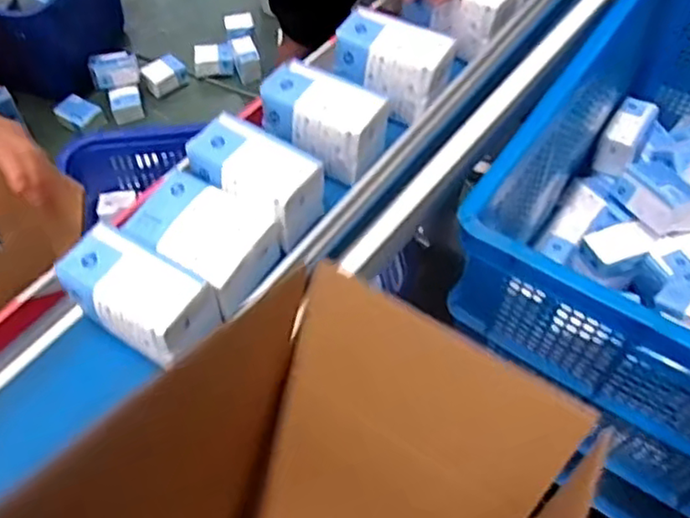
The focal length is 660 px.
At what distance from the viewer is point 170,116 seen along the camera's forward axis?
1948 millimetres

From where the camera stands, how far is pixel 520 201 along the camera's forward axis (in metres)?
0.985

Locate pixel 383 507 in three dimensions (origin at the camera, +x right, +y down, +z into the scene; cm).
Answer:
(3.4, 23.6, 65.7)

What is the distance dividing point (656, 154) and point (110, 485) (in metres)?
1.110

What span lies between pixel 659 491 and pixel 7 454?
77.3cm

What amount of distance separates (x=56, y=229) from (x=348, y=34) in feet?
1.203

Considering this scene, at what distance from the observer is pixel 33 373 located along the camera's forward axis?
0.599 meters

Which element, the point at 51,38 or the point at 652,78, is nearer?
the point at 652,78

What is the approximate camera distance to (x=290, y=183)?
60.4 cm

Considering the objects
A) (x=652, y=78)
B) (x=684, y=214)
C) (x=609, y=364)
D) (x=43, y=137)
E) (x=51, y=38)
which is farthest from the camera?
(x=43, y=137)

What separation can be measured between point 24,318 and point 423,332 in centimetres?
34.4

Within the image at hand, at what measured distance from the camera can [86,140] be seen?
1365mm

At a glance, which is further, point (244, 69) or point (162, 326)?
point (244, 69)

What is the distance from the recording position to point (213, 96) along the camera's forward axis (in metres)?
1.970

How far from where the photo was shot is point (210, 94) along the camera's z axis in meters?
1.965

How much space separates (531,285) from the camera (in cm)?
72.8

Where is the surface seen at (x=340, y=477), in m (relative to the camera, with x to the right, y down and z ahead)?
(-0.007, 0.213, 0.665)

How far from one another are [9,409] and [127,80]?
1401 millimetres

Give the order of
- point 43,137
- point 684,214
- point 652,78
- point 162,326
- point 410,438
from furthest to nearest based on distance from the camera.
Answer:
point 43,137, point 652,78, point 684,214, point 410,438, point 162,326

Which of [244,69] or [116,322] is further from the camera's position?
[244,69]

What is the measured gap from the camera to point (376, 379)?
583 mm

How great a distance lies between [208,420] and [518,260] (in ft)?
1.143

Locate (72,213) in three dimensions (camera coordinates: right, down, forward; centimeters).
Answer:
(-27.3, -4.5, 63.3)
